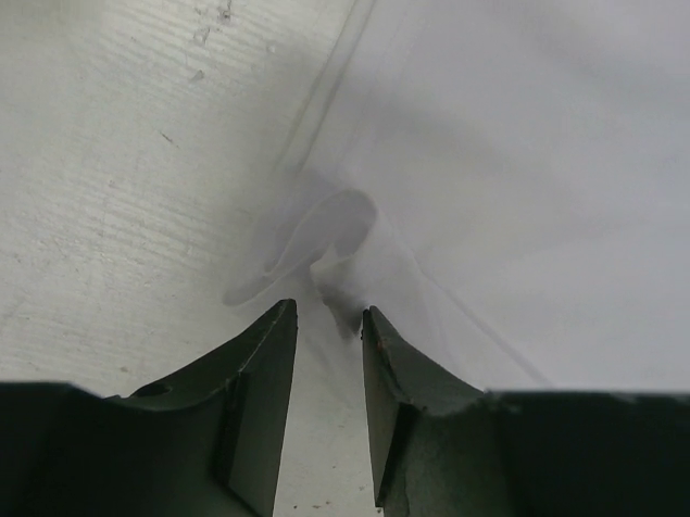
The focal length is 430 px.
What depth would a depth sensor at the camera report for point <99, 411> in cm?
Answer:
3.7
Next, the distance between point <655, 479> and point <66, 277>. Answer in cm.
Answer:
18.6
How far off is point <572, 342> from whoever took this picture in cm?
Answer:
21.4
